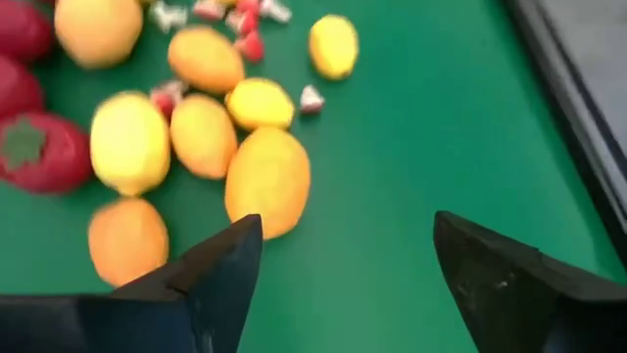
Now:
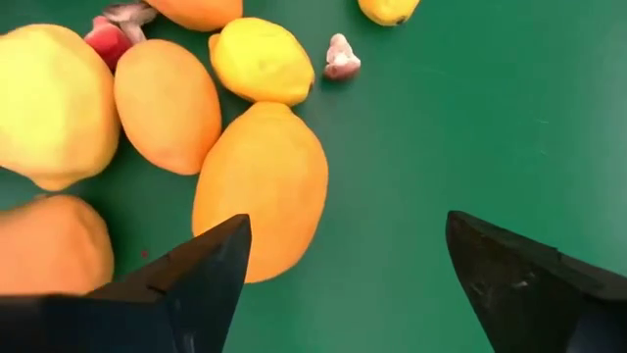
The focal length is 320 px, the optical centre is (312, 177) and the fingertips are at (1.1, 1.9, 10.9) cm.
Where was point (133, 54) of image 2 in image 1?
[183, 105]
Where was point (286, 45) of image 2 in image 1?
[277, 92]
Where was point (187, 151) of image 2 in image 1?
[218, 162]
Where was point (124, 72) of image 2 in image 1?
[179, 116]
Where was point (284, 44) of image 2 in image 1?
[275, 91]
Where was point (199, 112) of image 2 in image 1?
[224, 137]
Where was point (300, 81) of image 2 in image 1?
[286, 113]
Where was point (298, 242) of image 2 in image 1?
[294, 209]
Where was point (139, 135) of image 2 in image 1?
[188, 154]
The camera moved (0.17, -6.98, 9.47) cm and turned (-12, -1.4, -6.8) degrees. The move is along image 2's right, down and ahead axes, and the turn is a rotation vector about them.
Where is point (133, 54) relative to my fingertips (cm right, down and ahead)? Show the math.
Match in image 1: (183, 105)
Lens distortion: small
Corrected for the turn = (183, 105) rotated by (12, 1.4, 6.8) degrees = (196, 15)
Shift in x = 196 - 133 = 63 px
Pixels from centre = 196 - 312 = -116 px
Depth = (focal length × move right - pixels from centre × move ahead) / shift = (320 × 0.17 - (-116) × 9.47) / 63 = (54.4 - (-1098.52)) / 63 = 1152.92 / 63 = 18.3 cm
Right of the camera ≈ -10.4 cm
Down from the camera ≈ -7.1 cm
From the fingertips = (right, down, depth) - fingertips = (-10.4, -7.1, 18.3) - (1.1, 1.9, 10.9) = (-11.5, -9.0, 7.4) cm
Would closing now pinch that exact spot? no
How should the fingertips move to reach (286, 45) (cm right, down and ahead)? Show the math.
Match in image 1: (277, 92)
Lens distortion: small
Corrected for the turn = (277, 92) rotated by (12, 1.4, 6.8) degrees = (298, 12)
Shift in y = 12 - 45 = -33 px
Pixels from centre = 12 - 177 = -165 px
Depth = (focal length × move down - pixels from centre × move ahead) / shift = (320 × (-6.98) - (-165) × 9.47) / (-33) = (-2233.6 - (-1562.55)) / (-33) = -671.05 / (-33) = 20.3 cm
Right of the camera = (x - centre x) × depth / focal length = (286 - 312) × 20.3 / 320 = -1.6 cm
Down from the camera = (y - centre y) × depth / focal length = (45 - 177) × 20.3 / 320 = -8.4 cm
From the fingertips = (right, down, depth) - fingertips = (-1.6, -8.4, 20.3) - (1.1, 1.9, 10.9) = (-2.7, -10.3, 9.4) cm
Would closing now pinch that exact spot? no
